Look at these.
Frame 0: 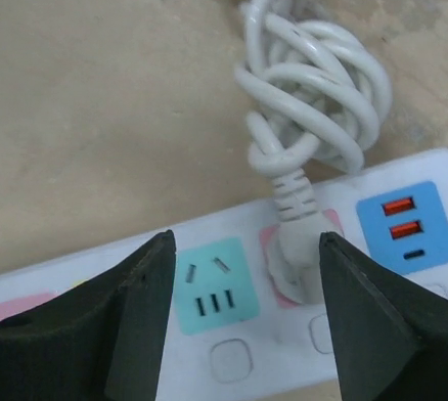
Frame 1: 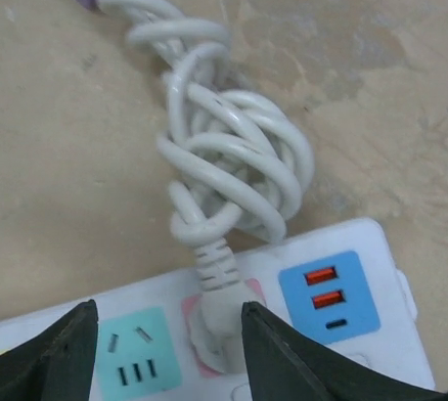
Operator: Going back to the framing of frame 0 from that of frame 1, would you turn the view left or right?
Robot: left
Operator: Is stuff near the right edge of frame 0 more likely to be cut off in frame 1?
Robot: no
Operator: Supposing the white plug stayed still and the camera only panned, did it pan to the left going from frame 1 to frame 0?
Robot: yes
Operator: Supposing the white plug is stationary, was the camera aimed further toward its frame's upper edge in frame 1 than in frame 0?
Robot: yes
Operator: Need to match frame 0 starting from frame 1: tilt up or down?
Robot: down
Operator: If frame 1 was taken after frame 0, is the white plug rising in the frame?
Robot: no
